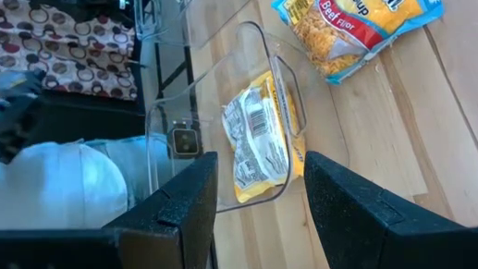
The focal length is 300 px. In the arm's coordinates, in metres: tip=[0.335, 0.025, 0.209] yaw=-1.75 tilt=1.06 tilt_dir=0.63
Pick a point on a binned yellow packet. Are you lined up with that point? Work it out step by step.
Binned yellow packet: pixel (260, 137)
Where the gripper would land if lowered straight down: (463, 188)
Offset right in the picture ≈ -0.170 m
Offset up in the picture ≈ 0.063 m
Picture right, in the arm's axes = (cos(yaw), sin(yaw)) = (cos(-1.75), sin(-1.75)) = (-0.178, -0.984)
Picture up, in the arm's axes = (-sin(yaw), cos(yaw)) = (0.984, -0.178)
Move = offset right * picture right + offset up * picture up = -0.170 * (-0.178, -0.984) + 0.063 * (0.984, -0.178) = (0.092, 0.156) m
Goal = tip + move = (0.335, 0.025) + (0.092, 0.156) = (0.427, 0.181) m
Length of the move = sqrt(0.092^2 + 0.156^2) = 0.181 m
Lined up (within 0.02 m)? 0.181 >= 0.02, so no
